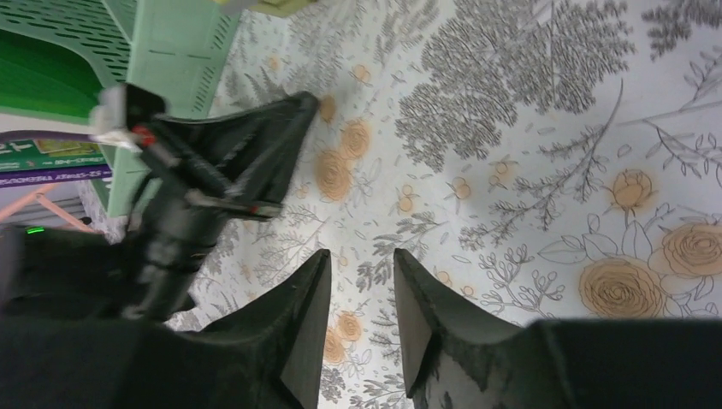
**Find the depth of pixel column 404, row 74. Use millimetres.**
259 millimetres.

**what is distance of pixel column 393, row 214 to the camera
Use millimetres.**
287 millimetres.

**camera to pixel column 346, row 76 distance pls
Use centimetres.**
29.2 centimetres.

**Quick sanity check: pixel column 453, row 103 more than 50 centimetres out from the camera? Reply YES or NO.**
NO.

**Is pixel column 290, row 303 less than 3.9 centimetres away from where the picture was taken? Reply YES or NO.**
NO.

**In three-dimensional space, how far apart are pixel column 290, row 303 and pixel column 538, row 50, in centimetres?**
19.5 centimetres.

